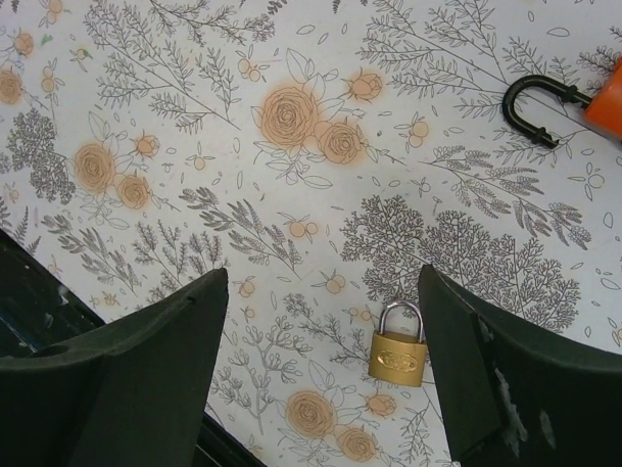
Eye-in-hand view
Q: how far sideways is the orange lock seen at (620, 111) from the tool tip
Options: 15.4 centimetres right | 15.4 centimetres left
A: 15.4 centimetres right
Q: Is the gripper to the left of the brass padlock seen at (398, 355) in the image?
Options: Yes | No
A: Yes
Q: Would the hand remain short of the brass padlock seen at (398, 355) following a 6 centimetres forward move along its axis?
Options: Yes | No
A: No
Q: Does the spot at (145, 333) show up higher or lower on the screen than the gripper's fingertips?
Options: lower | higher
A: lower
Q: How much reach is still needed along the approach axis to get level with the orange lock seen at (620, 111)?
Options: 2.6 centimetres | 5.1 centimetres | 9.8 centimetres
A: 9.8 centimetres
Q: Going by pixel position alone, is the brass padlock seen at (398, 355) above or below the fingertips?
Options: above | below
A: below
